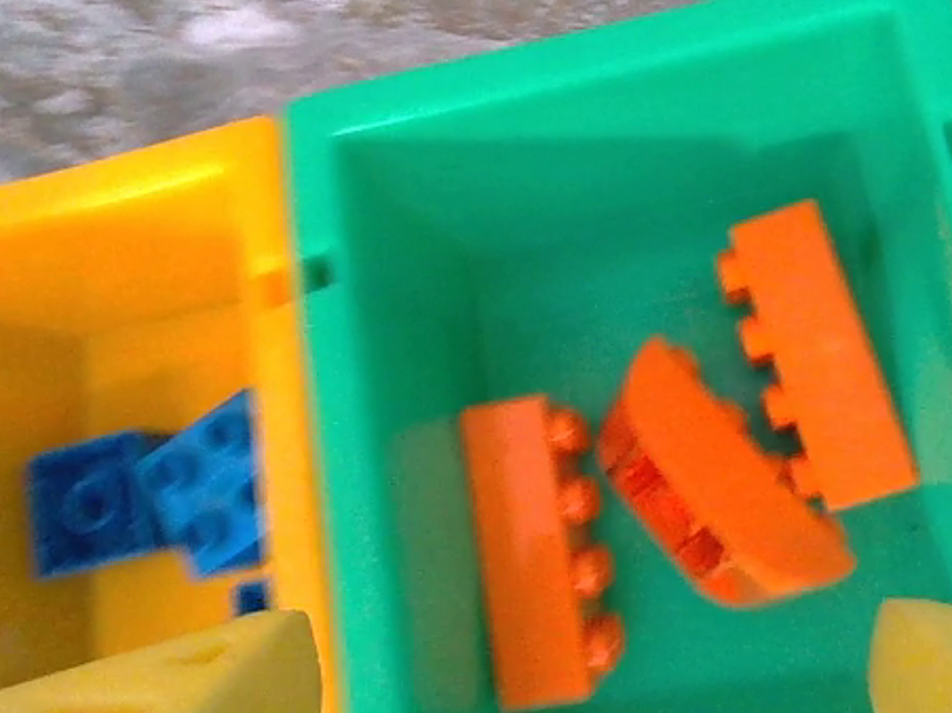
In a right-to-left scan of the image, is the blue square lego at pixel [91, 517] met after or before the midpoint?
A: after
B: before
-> A
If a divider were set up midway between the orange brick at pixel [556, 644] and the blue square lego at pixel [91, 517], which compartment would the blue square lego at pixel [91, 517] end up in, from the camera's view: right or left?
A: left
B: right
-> A
